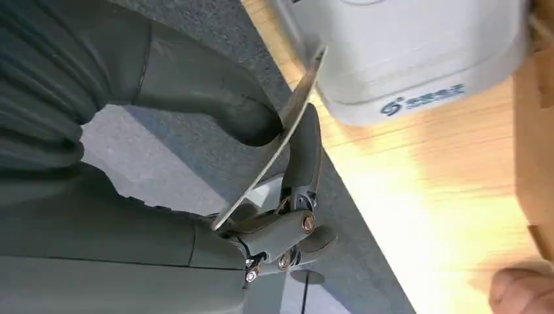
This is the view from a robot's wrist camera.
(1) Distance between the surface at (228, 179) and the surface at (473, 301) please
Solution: 125.5 centimeters
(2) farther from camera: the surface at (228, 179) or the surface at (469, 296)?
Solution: the surface at (228, 179)
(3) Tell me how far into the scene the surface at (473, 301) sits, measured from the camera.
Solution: 32.5 centimeters
